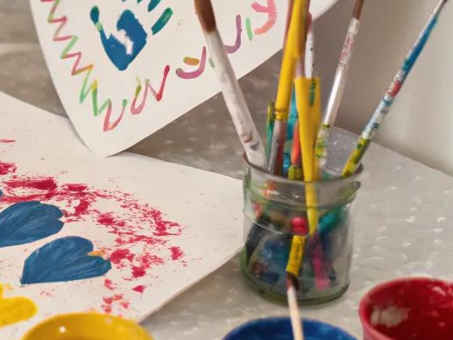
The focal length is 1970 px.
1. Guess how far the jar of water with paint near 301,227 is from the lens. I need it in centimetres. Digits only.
99.9
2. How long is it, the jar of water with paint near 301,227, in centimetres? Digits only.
9.1
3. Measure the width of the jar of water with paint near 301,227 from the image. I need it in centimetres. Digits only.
5.8
